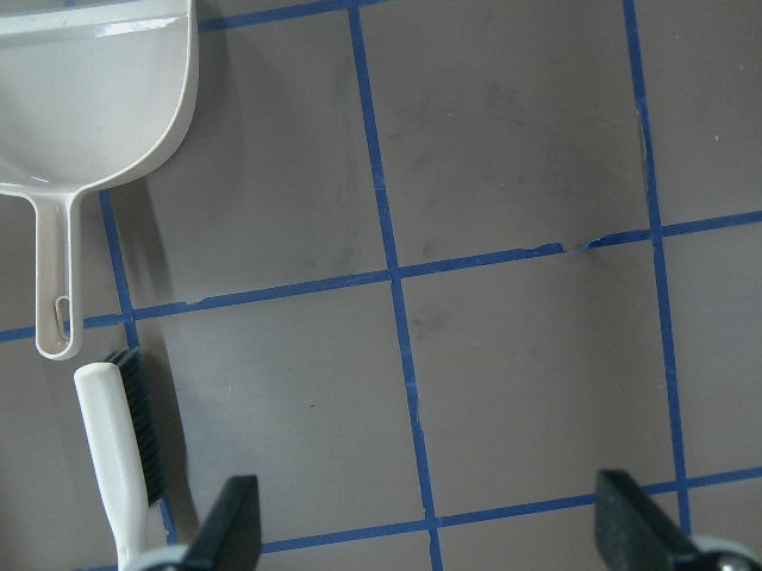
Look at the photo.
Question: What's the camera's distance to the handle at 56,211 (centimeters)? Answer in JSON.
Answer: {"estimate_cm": 44.2}

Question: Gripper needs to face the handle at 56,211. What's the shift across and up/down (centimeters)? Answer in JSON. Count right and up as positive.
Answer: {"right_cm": -27.7, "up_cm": 9.2}

